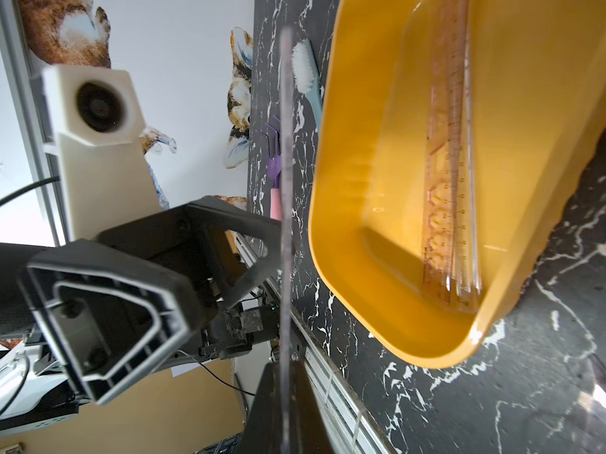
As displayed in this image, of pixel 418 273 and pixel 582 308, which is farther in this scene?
pixel 418 273

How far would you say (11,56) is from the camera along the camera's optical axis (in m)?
0.411

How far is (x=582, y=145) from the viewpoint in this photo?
10.9 centimetres

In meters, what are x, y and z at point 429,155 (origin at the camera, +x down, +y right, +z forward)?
(-0.054, 0.101, 0.213)

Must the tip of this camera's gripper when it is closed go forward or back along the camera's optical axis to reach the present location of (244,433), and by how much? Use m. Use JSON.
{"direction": "back", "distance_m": 0.034}

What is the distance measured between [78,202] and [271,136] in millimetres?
399

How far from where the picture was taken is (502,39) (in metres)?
0.168

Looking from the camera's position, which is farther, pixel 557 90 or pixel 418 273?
pixel 418 273

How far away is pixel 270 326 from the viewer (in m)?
0.487

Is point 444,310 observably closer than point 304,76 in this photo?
Yes

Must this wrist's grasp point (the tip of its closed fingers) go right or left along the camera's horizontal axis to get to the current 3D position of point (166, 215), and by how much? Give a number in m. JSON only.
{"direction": "left", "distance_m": 0.075}

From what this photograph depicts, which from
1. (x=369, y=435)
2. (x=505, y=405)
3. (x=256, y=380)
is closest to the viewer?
(x=505, y=405)

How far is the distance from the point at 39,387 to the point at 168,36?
0.624 meters

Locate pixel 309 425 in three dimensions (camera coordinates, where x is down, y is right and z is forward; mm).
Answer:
(47, 1, 64)

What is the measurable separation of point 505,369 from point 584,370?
0.039m

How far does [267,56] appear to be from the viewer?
478 mm

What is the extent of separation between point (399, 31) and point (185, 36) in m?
0.526

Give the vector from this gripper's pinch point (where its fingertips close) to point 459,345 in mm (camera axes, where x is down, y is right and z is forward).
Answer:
(7, 88, 45)

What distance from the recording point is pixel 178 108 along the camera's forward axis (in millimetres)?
581

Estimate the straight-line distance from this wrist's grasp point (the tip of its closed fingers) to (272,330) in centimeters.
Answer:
42.0

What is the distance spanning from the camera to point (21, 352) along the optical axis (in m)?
0.250

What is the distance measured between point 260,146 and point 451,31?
1.318 ft

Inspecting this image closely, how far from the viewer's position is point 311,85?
346 millimetres

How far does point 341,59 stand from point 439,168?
0.114 metres

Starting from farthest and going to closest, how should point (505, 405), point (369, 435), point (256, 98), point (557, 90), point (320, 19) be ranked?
point (256, 98) → point (320, 19) → point (369, 435) → point (505, 405) → point (557, 90)

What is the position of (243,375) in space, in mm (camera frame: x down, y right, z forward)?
(445, -194, 802)

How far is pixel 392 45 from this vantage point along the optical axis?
0.227m
